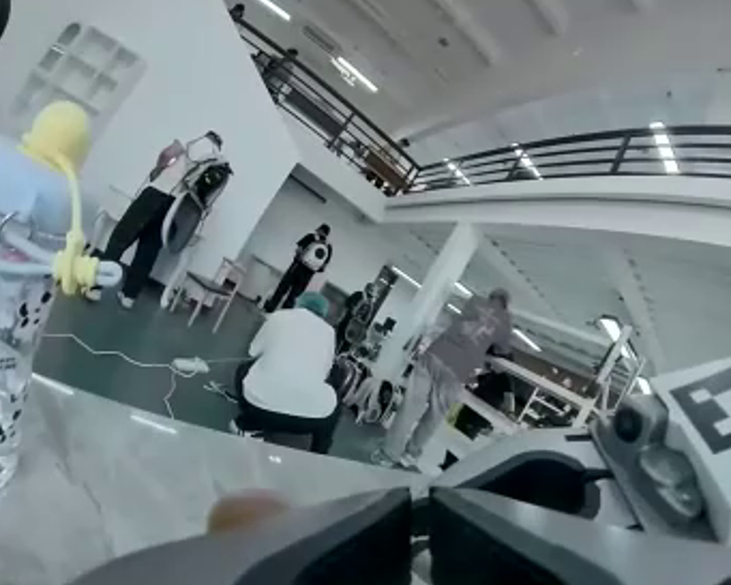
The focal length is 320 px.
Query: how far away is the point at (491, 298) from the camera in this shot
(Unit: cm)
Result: Estimated at 232 cm.
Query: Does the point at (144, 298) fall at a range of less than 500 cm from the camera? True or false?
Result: true
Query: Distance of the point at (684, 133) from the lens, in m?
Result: I'd estimate 1.85 m.
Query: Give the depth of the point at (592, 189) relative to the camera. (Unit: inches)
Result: Its depth is about 84 in.
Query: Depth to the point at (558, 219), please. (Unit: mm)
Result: Maybe 2397 mm.
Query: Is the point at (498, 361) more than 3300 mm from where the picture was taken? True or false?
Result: false
